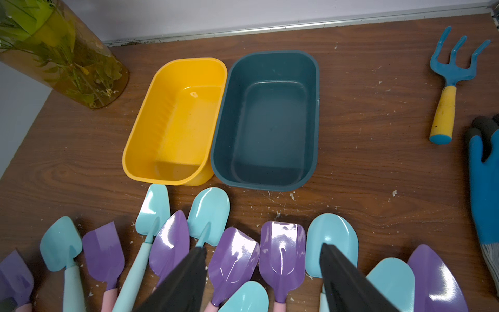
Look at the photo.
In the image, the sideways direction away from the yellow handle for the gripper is left.
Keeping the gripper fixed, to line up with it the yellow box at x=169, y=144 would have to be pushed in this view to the right.
